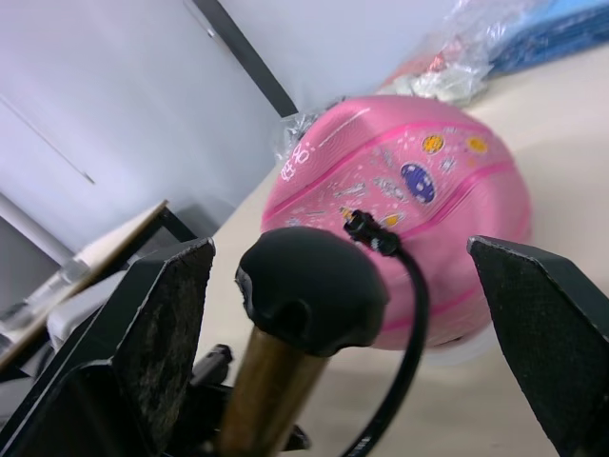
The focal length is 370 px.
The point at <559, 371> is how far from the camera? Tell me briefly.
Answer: Estimated at 6.7 cm.
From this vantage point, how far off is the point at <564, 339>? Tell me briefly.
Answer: 6.4 cm, roughly.
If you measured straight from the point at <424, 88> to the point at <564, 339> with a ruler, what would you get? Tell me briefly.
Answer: Looks like 54.6 cm.
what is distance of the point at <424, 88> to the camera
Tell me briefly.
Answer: Approximately 54.5 cm.
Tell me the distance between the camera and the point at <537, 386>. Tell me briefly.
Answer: Close to 7.4 cm.
